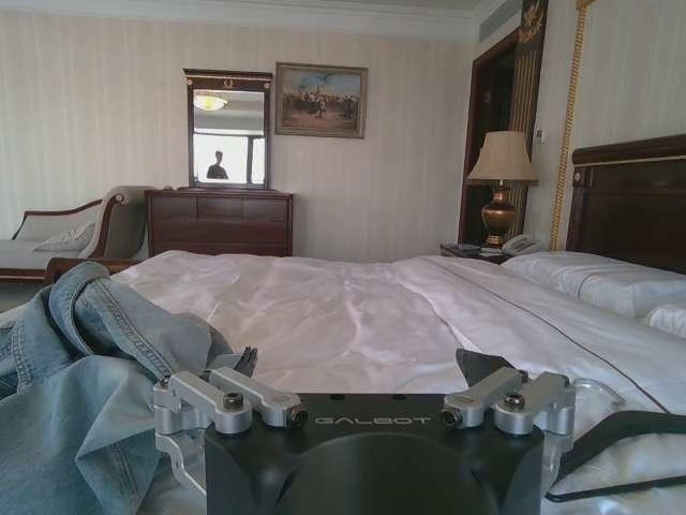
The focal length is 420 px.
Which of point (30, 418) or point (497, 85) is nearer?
point (30, 418)

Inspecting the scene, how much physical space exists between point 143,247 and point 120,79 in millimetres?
1455

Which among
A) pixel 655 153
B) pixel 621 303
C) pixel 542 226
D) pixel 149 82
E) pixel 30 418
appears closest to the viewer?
pixel 30 418

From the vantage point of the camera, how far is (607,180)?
198.2 cm

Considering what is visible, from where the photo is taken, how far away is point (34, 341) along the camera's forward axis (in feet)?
1.659

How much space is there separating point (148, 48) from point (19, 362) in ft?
12.549

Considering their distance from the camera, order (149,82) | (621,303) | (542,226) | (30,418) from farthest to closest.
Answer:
(149,82) > (542,226) > (621,303) > (30,418)

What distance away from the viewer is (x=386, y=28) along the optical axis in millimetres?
3685

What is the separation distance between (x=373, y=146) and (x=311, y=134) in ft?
1.897

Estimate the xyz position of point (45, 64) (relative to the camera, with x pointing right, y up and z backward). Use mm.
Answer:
(-2477, 1653, -3520)

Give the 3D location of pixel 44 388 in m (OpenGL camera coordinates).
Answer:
(-0.326, -0.143, -0.461)

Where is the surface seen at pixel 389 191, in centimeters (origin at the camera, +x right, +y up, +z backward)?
(48.5, 64.3, -394.5)

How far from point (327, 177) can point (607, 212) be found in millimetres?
2400

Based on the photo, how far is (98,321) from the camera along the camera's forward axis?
484 mm

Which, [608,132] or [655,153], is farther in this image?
[608,132]

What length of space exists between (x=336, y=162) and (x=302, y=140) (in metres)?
0.361

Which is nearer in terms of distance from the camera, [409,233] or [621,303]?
[621,303]

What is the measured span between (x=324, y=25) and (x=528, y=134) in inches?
80.35

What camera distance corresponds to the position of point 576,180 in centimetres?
216.2

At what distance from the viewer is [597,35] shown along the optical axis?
213.7cm

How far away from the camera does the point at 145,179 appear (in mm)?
3742

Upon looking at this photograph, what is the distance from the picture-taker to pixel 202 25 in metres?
3.561

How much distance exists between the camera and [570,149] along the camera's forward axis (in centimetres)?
233.4
